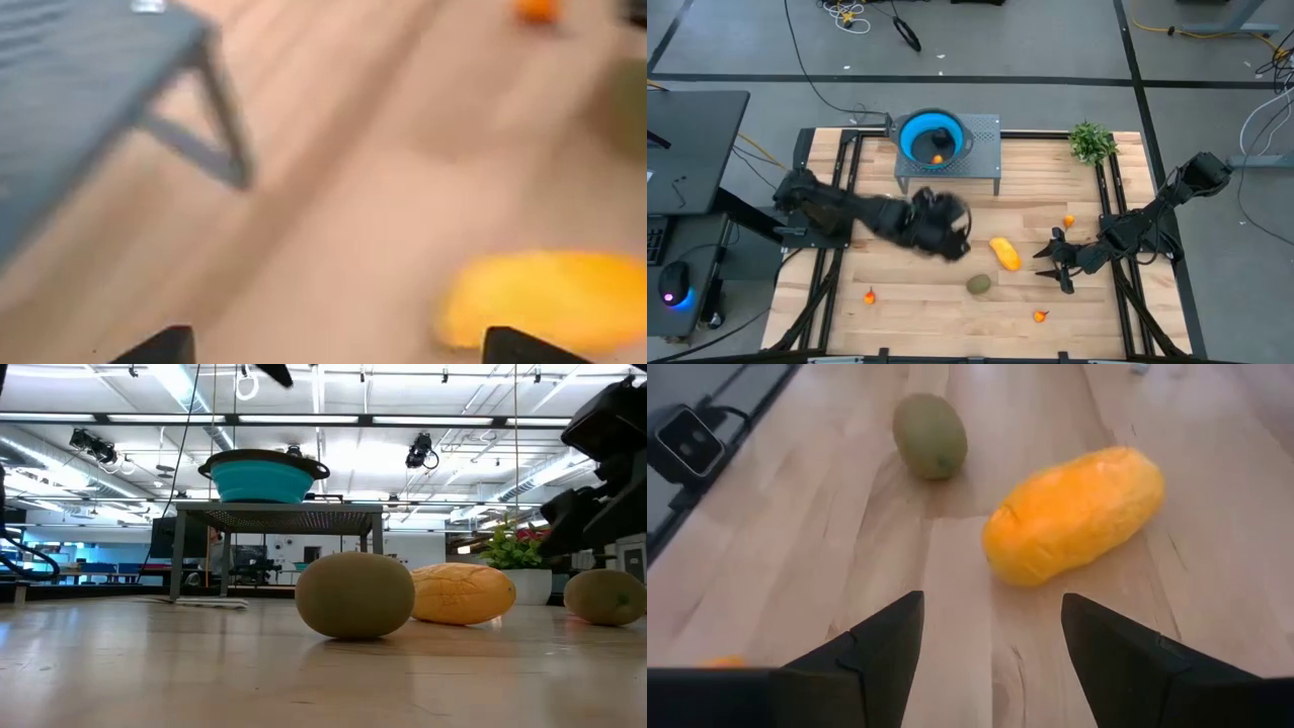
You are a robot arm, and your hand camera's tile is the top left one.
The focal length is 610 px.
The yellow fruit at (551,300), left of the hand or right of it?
Right
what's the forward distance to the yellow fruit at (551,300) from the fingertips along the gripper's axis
About 19.7 cm
